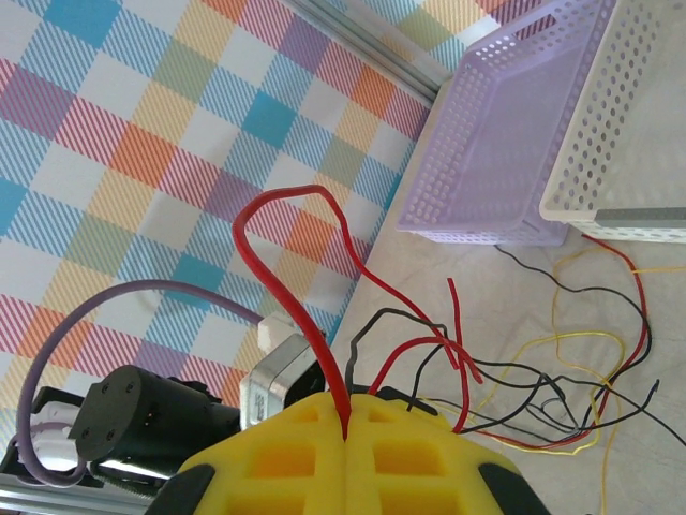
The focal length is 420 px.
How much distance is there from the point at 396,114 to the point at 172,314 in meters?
0.638

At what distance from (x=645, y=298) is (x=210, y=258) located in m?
0.678

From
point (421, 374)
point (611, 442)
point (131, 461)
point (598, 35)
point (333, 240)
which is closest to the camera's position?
point (131, 461)

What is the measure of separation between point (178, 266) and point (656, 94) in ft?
2.463

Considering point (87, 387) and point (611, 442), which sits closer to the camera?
point (611, 442)

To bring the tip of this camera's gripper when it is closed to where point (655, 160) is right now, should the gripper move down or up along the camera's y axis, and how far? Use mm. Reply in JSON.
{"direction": "up", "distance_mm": 135}

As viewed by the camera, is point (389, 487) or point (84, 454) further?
point (84, 454)

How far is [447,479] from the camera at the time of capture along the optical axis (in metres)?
0.061

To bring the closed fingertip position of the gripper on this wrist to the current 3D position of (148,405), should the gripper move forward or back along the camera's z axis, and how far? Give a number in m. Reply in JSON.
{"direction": "forward", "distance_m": 0.151}

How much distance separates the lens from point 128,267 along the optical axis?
0.753 meters

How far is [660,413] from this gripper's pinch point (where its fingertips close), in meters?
0.370

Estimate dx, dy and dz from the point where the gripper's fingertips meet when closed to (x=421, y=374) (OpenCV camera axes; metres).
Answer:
(0.120, 0.132, 0.515)

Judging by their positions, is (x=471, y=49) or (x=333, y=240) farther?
(x=333, y=240)

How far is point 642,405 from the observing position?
352 millimetres

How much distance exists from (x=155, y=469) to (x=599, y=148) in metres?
0.500

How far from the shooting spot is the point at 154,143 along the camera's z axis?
75.6 cm

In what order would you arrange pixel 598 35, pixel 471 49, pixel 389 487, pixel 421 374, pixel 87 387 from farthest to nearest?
pixel 87 387 > pixel 471 49 > pixel 421 374 > pixel 598 35 > pixel 389 487

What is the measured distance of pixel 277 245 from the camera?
858 millimetres

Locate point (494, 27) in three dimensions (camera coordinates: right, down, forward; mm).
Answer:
(270, -398, 718)

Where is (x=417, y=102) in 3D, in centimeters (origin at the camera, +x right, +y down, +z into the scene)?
(18.3, -36.0, 96.7)

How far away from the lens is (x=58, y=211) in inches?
27.76

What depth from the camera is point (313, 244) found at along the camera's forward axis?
0.891 meters

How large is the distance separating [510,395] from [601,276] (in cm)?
15.9

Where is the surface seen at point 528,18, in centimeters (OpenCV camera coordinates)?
(26.9, -33.8, 58.8)

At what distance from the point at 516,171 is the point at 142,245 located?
0.638m

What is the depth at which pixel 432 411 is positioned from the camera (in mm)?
266

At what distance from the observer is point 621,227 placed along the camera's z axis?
388 millimetres
